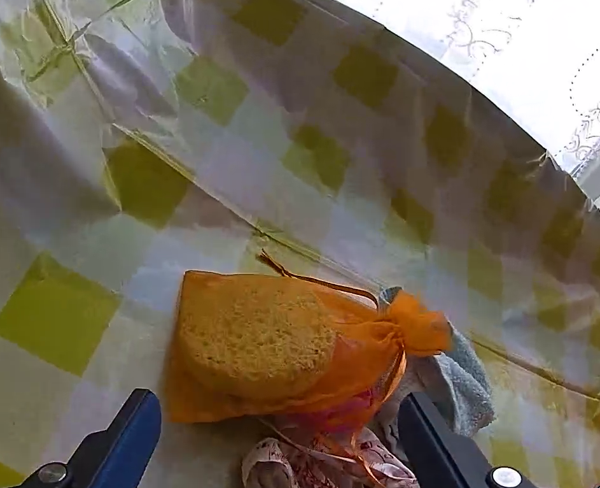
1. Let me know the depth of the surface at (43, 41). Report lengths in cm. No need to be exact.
The distance between the lens and the surface at (43, 41) is 16 centimeters.
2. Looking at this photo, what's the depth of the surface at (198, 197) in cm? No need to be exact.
Relative to the camera, the surface at (198, 197) sits at a depth of 26 centimeters.
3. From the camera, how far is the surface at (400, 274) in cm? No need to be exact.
The camera's distance to the surface at (400, 274) comes out to 34 centimeters.
